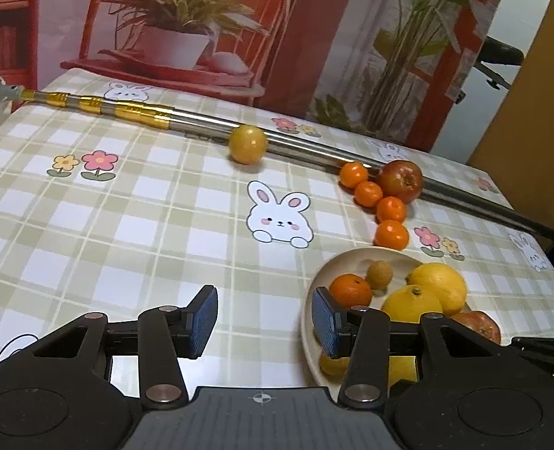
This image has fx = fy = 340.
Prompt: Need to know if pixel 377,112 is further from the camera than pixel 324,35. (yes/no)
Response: Yes.

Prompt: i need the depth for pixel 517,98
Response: 23.2 inches.

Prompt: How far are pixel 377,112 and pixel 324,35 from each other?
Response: 9.6 inches.

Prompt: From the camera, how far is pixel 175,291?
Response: 9.8 inches.

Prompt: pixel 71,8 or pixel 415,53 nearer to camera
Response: Pixel 71,8.

